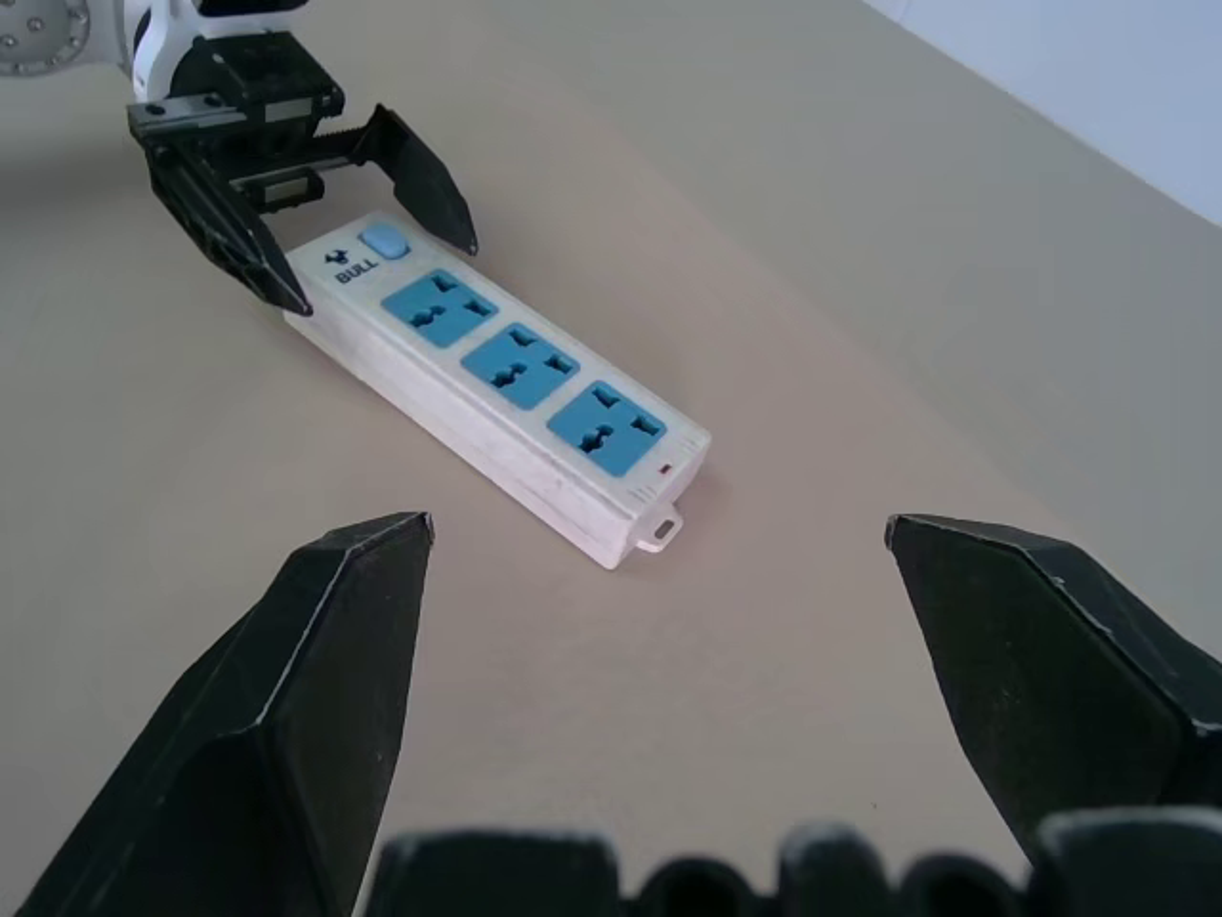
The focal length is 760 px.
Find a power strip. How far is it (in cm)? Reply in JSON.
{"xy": [548, 421], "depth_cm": 26.8}
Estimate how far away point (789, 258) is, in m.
0.409
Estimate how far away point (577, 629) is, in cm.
26.2
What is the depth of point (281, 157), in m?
0.298
